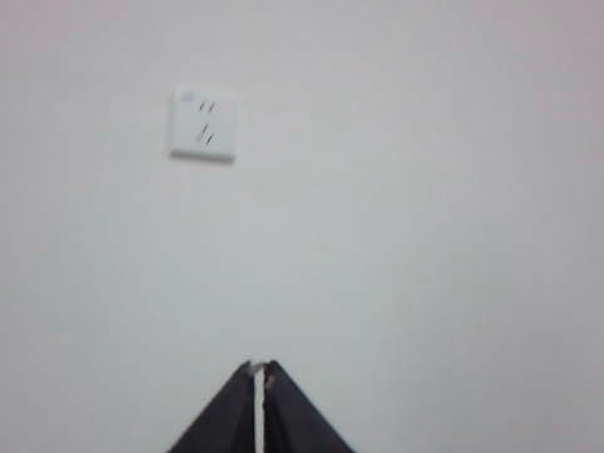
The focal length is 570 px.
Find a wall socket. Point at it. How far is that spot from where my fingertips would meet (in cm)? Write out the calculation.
Where the fingertips would meet: pixel (264, 380), depth ≈ 12.3 cm
Wall socket: pixel (203, 125), depth ≈ 74.6 cm
Forward = object depth − fingertip depth = 74.6 − 12.3 = 62.3 cm
Right of the fingertips ≈ -7.5 cm
Down from the fingertips ≈ -18.4 cm
Straight-line distance = √(forward² + right² + down²) = √(62.3² + (-7.5)² + (-18.4)²) = 65.4 cm
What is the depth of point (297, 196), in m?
0.78
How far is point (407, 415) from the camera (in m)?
0.81
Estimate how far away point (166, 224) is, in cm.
74.5
